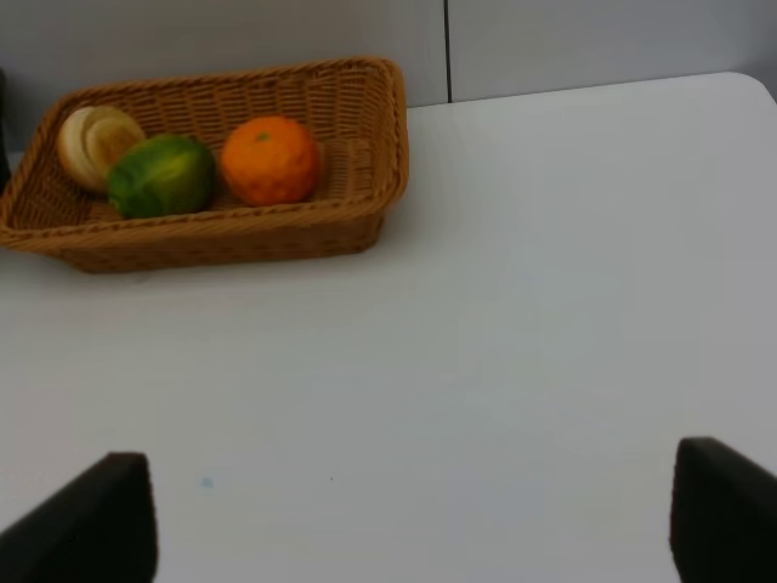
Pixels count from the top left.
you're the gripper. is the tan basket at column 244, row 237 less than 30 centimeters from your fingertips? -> No.
